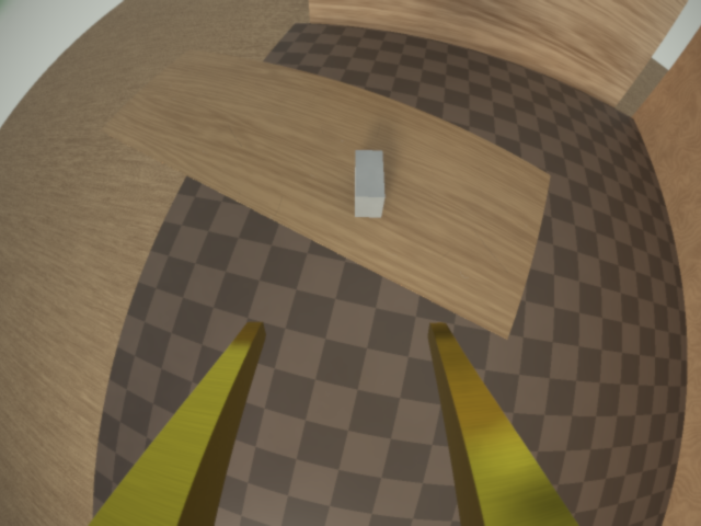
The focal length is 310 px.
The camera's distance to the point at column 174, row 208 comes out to 337 mm.
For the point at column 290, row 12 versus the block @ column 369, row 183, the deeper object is the point at column 290, row 12.
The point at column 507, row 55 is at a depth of 542 mm.
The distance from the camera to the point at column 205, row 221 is 330 mm.
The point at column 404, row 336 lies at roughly 286 mm from the camera.
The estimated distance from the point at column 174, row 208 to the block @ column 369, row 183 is 236 mm.
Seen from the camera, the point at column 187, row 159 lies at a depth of 364 mm.
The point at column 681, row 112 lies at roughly 289 mm from the camera.
